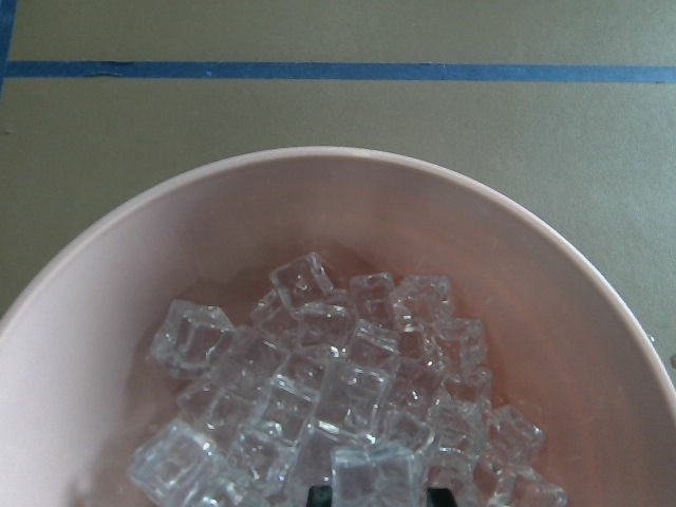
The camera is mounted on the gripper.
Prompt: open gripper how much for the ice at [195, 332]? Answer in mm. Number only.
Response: 25

